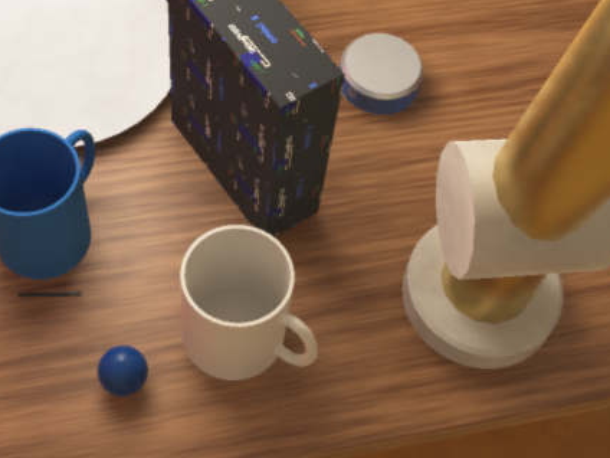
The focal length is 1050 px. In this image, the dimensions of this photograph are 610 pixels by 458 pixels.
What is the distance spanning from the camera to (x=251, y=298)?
0.957 m

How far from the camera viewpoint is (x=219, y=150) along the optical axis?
97.1cm

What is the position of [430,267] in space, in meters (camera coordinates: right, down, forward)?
(0.113, 0.034, 0.954)

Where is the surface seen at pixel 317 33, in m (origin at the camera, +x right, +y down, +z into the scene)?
(0.013, -0.209, 1.123)

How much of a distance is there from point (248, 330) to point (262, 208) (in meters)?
0.153

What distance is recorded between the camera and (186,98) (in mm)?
978

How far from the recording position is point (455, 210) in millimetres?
826

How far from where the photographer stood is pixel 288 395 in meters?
0.919

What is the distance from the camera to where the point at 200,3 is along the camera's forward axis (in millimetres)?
850

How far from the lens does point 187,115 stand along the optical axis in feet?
3.278

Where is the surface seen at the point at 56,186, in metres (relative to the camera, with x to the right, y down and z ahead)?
(-0.230, -0.039, 0.970)

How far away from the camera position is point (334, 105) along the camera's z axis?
0.858 meters

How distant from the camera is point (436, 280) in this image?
3.112 feet
